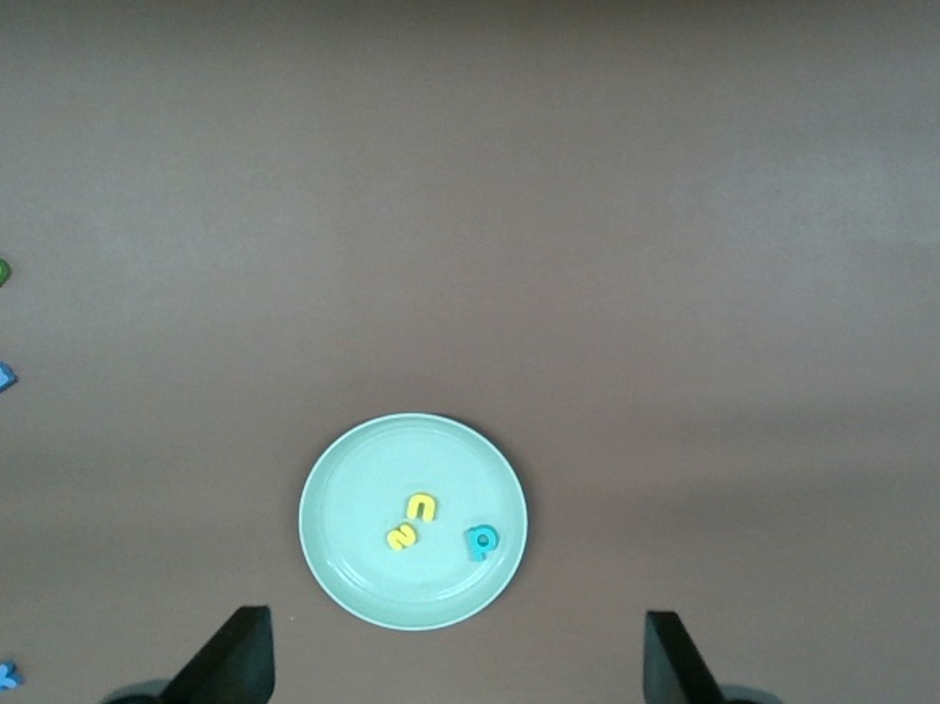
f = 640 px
Prompt: teleop check: sideways distance from claw to the round mint-green plate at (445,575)?
Response: Close to 4.0 centimeters to the left.

Prompt: I need the approach-axis distance from the fingertips to the round mint-green plate.
Response: Looks like 39.8 centimeters.

